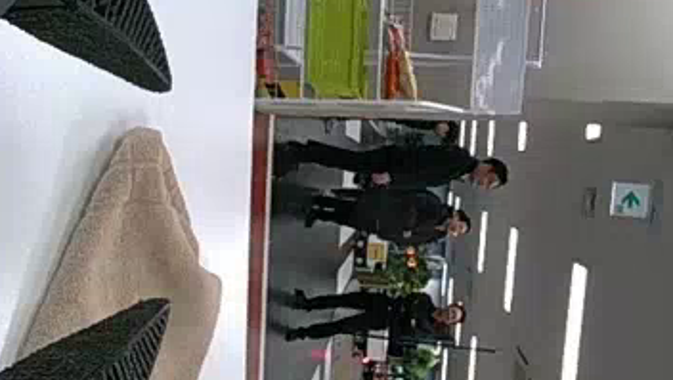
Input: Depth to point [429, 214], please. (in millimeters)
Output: 3399 millimeters.
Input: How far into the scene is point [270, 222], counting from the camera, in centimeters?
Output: 330.4 centimeters.
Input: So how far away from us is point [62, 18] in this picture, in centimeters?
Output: 12.3 centimeters.
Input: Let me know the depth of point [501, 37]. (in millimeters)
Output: 1578 millimeters.
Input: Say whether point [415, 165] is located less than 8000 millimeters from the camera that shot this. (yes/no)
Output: Yes.
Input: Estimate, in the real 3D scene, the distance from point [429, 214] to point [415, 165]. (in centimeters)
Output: 43.5 centimeters.
